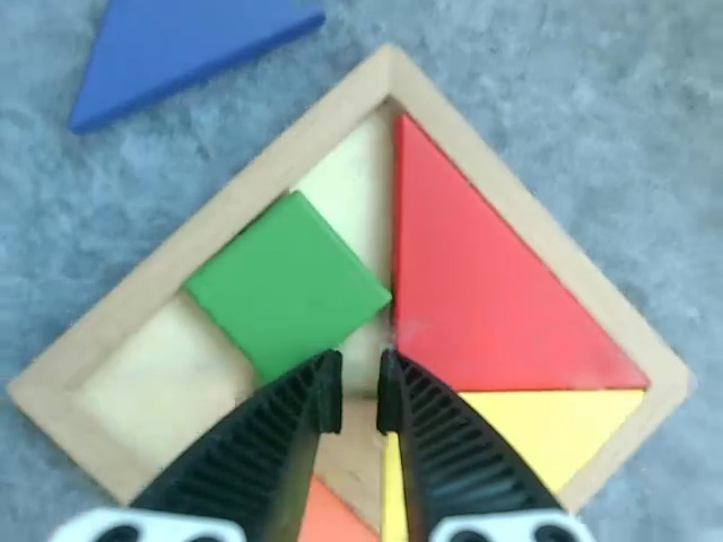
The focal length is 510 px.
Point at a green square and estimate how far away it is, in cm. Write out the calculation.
Position in the image: (288, 283)
Edges: (228, 337), (345, 242)
Apparent span = √((345 - 228)² + (337 - 242)²) = 151 px
Physical span ≈ 3.5 cm
Depth = focal length · physical span / apparent span = 510 · 3.5 / 151 = 11.8 cm
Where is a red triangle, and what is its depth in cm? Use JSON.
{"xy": [486, 283], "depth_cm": 12.8}
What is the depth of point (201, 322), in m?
0.124
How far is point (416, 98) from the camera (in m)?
0.126
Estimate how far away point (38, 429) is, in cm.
12.1
